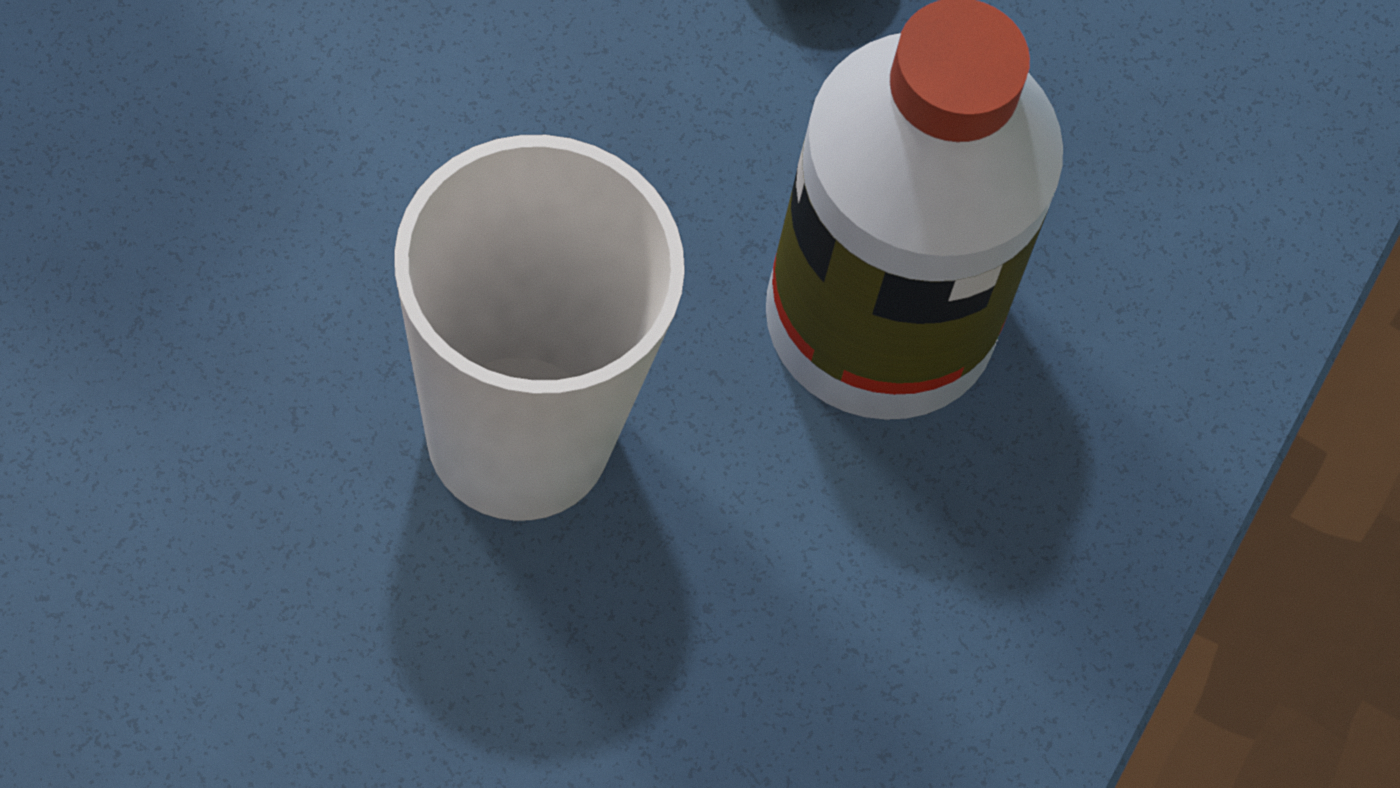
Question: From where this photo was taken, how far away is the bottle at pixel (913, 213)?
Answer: I'd estimate 32.9 in.

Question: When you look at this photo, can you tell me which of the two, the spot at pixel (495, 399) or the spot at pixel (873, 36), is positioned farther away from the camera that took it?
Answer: The spot at pixel (873, 36) is further.

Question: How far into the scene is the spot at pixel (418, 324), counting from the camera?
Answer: It's roughly 32.1 in from the lens.

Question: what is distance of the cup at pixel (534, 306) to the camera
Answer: That's 35.2 in.

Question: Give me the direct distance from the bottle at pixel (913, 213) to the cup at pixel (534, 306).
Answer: Best guess: 4.3 in.

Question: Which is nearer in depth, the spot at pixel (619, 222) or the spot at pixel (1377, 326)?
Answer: The spot at pixel (619, 222) is in front.

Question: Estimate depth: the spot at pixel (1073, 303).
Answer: The depth is 37.0 in.

